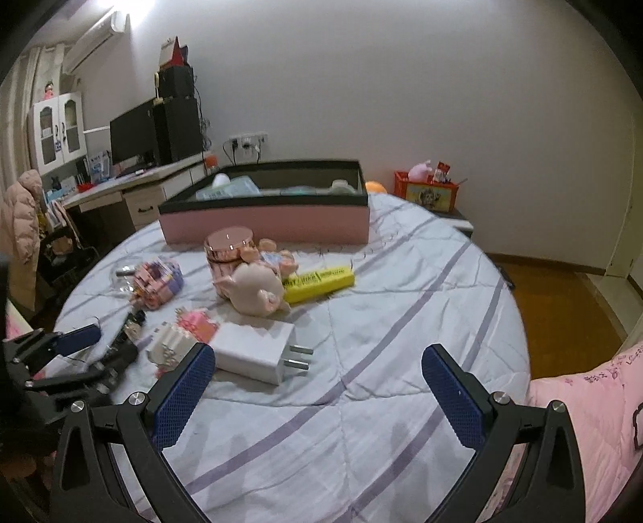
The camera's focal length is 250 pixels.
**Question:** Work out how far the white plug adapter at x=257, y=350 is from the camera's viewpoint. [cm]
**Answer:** 14.2 cm.

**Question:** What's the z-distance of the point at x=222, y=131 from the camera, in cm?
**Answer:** The camera is 124.9 cm from the point at x=222, y=131.

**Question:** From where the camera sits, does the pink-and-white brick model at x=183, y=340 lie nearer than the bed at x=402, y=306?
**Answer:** yes

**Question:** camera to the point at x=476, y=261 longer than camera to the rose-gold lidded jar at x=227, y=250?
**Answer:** yes

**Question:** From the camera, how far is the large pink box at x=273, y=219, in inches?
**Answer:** Estimated at 10.9 in.

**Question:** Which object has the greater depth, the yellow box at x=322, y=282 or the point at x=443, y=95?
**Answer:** The point at x=443, y=95, I'd say.

